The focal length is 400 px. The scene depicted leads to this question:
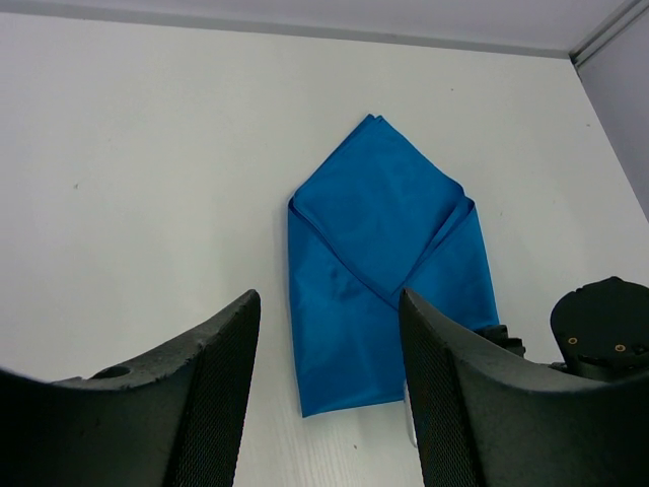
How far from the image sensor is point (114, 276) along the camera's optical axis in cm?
35.6

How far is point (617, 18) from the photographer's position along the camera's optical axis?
66.9cm

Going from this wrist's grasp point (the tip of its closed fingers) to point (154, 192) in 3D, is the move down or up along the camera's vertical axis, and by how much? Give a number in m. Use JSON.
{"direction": "up", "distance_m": 0.072}

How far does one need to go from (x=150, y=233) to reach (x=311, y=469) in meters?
0.264

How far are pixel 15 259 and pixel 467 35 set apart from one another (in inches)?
26.12

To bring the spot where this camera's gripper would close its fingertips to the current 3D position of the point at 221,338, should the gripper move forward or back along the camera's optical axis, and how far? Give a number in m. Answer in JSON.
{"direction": "back", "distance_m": 0.051}

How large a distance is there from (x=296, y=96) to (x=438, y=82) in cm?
22.5

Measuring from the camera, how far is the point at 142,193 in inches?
15.34

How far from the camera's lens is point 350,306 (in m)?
0.414

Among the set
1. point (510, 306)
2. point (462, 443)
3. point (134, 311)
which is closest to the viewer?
point (462, 443)

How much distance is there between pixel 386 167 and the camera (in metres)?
0.490

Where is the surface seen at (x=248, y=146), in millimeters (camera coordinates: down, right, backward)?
(-110, -91, -444)

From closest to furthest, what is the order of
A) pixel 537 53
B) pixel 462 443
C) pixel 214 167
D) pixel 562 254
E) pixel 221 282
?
pixel 462 443 < pixel 221 282 < pixel 214 167 < pixel 562 254 < pixel 537 53

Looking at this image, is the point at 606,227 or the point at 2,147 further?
the point at 606,227

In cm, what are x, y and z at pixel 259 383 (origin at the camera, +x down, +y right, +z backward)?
(12.6, -6.5, -36.5)

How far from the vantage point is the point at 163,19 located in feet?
1.519

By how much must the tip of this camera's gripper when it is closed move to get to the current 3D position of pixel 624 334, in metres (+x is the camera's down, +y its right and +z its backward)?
(0.030, 0.162, -0.065)

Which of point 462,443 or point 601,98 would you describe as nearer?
point 462,443

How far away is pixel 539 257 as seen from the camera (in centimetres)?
52.4

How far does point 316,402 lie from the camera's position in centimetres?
37.0

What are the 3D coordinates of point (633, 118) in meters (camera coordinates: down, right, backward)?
(-0.220, 0.524, -0.679)

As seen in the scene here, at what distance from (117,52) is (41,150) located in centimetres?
14.2

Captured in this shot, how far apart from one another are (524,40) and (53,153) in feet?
2.347

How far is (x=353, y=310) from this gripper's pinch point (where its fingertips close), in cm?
27.0

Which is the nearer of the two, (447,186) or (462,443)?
(462,443)

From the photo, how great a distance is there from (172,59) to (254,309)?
421 mm

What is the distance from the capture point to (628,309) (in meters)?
0.220
